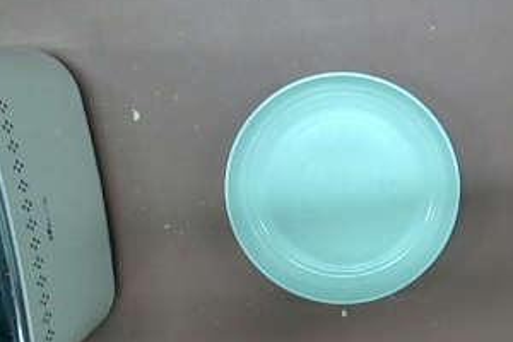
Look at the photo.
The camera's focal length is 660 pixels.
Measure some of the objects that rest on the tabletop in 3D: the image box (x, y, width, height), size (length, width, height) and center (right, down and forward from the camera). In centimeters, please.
1. mint green plate: [226, 72, 234, 232], [19.6, 19.5, 1.9], [7.5, 1.6, 57.3] cm

